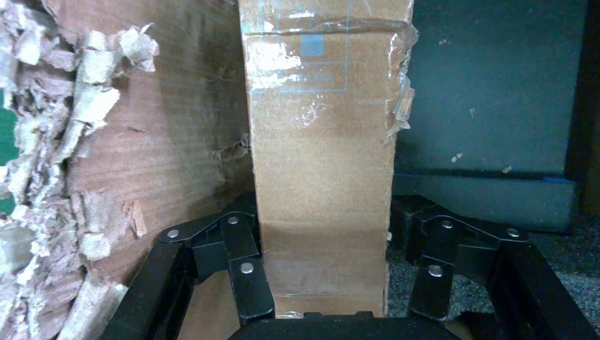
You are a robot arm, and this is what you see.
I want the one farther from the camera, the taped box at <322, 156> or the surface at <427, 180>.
The surface at <427, 180>.

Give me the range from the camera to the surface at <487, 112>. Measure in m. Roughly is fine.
0.29 metres.

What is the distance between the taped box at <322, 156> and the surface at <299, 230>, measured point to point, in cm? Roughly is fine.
3 centimetres.

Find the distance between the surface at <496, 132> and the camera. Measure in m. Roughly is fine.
0.29 metres.

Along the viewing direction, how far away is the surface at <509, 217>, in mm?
276 millimetres.

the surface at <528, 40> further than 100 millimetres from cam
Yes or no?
Yes.

